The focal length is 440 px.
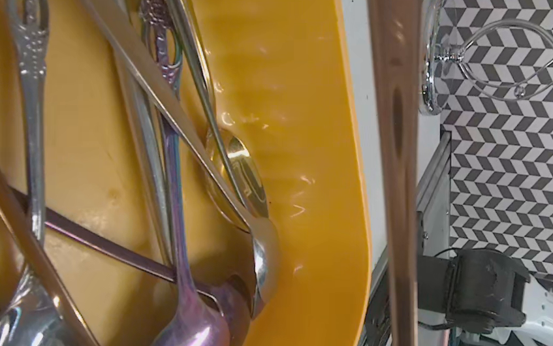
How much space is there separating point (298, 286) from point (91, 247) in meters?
0.117

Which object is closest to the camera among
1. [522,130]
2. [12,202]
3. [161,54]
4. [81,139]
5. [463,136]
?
[12,202]

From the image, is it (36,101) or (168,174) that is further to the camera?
(168,174)

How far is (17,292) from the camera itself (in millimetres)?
159

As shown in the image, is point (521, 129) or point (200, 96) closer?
point (200, 96)

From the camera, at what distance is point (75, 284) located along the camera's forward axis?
0.591 feet

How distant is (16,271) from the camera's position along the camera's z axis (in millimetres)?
161

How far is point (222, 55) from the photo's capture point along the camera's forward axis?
0.229 meters

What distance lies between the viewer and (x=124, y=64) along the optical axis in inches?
7.31

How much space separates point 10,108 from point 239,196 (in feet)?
0.354

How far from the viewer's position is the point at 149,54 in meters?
0.193

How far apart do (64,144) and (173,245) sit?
0.195 ft

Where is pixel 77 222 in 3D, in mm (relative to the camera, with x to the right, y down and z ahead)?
(-68, 18, 179)

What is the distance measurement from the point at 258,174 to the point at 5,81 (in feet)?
0.403

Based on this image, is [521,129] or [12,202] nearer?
[12,202]

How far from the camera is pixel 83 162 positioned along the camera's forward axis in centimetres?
18.0

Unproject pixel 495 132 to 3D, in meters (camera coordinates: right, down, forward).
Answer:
(0.354, -0.063, 0.655)

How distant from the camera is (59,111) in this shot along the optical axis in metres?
0.172

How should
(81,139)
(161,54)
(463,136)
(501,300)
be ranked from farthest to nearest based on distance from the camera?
1. (463,136)
2. (501,300)
3. (161,54)
4. (81,139)

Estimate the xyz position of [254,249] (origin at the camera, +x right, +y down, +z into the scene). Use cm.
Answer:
(-1.0, 4.1, 25.3)

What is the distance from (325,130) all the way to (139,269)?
104mm

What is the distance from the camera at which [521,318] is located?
0.408 m
